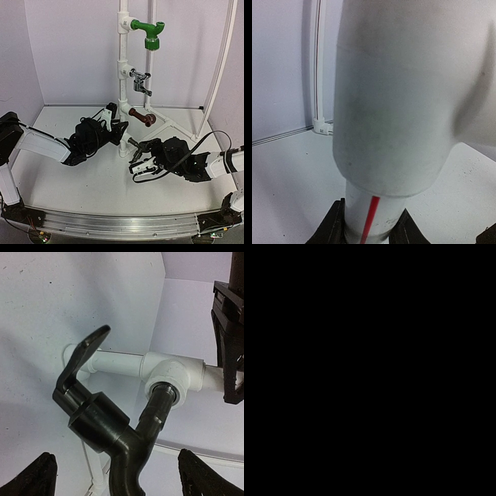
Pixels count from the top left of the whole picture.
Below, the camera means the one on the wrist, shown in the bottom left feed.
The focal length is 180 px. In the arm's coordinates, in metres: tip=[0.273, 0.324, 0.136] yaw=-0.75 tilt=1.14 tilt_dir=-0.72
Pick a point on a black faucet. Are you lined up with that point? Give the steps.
Black faucet: at (105, 422)
Where the gripper would land if lowered straight down: (120, 461)
Gap right in the image ≈ 0.009 m, after correcting for the viewing angle (in raw pixels, the point is left of the landing spot)
Gap up in the image ≈ 0.019 m
Image right, in the arm's axes = (cos(yaw), sin(yaw)) = (cos(-0.75), sin(-0.75)) = (0.732, -0.682)
Image up, in the arm's axes = (-sin(yaw), cos(yaw)) = (0.682, 0.732)
Move = gap right × image right + gap up × image up = 0.009 × (0.732, -0.682) + 0.019 × (0.682, 0.732) = (0.020, 0.008) m
Goal = tip + move = (0.273, 0.324) + (0.020, 0.008) = (0.293, 0.332) m
Distance to move = √(0.020² + 0.008²) = 0.022 m
Lined up (within 0.02 m)? 0.022 ≥ 0.02, so no
